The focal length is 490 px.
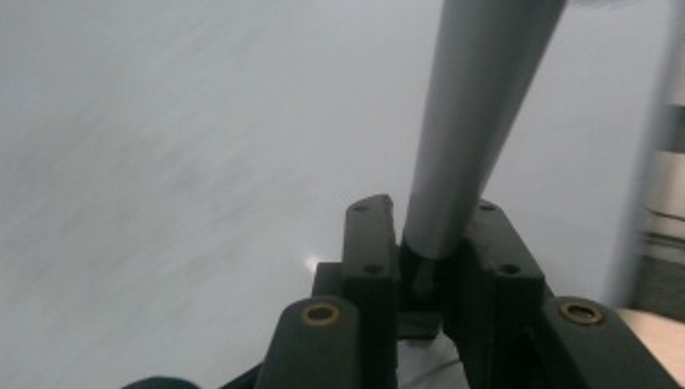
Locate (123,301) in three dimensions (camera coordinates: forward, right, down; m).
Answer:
(0.166, -0.072, 0.036)

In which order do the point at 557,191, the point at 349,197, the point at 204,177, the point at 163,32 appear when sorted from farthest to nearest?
the point at 163,32 > the point at 204,177 > the point at 349,197 > the point at 557,191

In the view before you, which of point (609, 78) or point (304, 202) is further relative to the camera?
point (304, 202)

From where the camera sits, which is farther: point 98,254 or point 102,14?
point 102,14

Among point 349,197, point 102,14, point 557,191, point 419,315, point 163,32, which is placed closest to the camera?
point 419,315

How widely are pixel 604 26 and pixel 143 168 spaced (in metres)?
0.160

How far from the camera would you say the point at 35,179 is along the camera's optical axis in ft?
0.713

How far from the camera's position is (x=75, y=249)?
0.187 meters

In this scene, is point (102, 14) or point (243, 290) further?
point (102, 14)

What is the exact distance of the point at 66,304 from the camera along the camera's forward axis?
0.582 feet

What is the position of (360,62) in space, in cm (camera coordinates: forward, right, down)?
(16.2, 0.6, -4.3)

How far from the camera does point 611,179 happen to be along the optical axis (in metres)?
0.112

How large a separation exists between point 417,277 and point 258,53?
0.125 m

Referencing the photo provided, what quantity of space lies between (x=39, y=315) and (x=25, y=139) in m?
0.093

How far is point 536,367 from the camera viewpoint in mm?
73

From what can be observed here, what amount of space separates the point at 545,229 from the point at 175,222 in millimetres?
119

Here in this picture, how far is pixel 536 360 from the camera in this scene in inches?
2.84

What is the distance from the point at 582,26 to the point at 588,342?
0.102m

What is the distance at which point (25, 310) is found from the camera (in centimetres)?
18.6

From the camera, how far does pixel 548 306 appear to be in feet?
0.229

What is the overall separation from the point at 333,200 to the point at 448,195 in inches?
3.00

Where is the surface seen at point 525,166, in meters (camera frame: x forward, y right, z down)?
(0.123, 0.047, -0.007)

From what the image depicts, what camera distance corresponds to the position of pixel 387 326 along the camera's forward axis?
7.5cm
